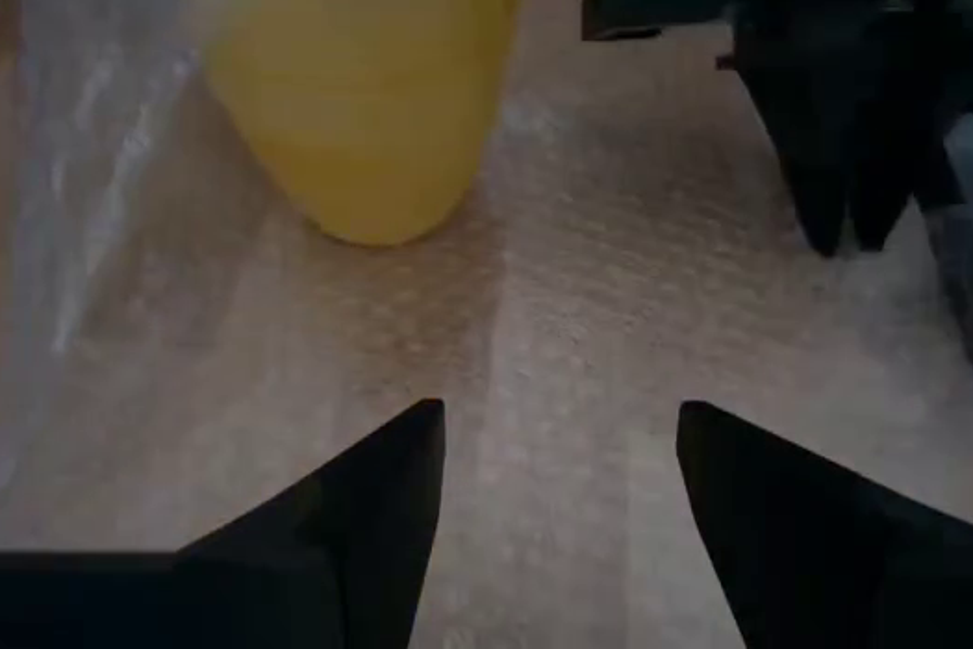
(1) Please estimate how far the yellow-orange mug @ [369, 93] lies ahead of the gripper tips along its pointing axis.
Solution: Approx. 6.1 centimetres.
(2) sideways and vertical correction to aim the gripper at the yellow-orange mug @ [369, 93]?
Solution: Left: 4.3 centimetres and up: 5.8 centimetres.
